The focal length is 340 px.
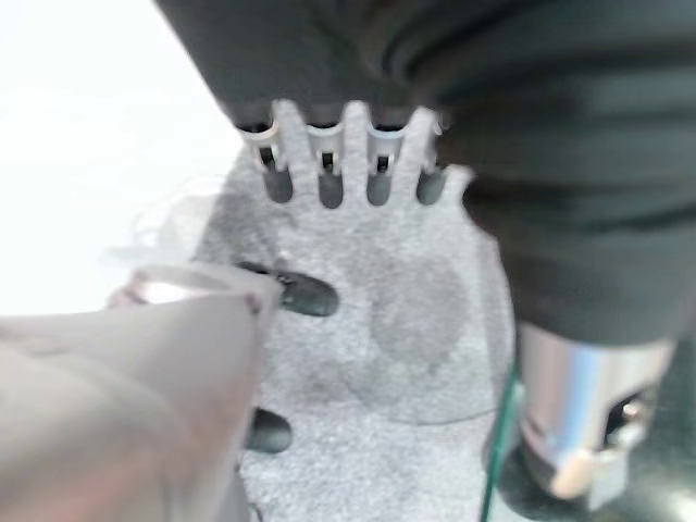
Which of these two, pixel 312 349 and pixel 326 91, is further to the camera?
pixel 312 349

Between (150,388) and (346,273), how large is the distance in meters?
0.529

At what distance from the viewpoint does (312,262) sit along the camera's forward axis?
654mm

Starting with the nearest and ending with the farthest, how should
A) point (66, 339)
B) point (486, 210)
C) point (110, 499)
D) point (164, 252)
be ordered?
point (486, 210) < point (110, 499) < point (66, 339) < point (164, 252)

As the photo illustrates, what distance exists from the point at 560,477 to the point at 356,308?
0.569 meters

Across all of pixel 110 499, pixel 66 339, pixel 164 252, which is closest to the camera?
pixel 110 499

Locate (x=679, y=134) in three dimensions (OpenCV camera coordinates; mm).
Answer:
(33, -15, 35)

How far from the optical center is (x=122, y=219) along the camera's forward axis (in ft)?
1.928

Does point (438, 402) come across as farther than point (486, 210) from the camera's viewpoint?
Yes

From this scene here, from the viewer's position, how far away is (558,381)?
6.6 centimetres

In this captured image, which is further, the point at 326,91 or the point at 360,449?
the point at 360,449

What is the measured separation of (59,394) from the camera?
11.5cm

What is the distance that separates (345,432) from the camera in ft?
2.265

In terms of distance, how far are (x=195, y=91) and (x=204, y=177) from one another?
0.145 metres

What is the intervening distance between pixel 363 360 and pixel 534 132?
668 millimetres

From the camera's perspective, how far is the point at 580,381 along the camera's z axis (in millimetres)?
64

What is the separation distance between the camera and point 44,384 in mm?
117

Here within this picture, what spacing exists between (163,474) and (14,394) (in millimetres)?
55

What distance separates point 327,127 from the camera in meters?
0.142

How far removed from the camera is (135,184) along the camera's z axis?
1.925 ft

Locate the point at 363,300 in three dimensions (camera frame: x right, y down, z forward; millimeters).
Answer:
(16, 40, 678)

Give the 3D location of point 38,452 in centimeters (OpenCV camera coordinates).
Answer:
(-8.7, 4.7, 9.2)

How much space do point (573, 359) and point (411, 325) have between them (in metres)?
0.649
